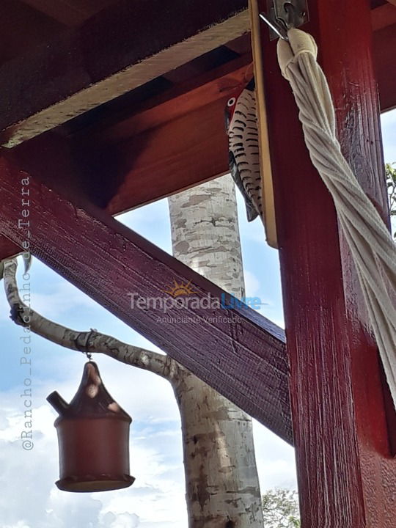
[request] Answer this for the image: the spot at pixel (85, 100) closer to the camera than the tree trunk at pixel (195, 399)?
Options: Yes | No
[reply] Yes
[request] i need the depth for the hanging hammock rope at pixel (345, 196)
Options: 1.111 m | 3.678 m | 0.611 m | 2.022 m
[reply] 2.022 m
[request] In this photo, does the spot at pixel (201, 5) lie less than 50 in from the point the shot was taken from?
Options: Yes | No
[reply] No
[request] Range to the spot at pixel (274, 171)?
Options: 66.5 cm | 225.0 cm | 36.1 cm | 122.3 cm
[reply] 225.0 cm
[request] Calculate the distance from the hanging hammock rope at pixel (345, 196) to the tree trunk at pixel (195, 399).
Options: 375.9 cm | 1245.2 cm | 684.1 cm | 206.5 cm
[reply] 206.5 cm
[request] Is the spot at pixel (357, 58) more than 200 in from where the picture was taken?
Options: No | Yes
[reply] No
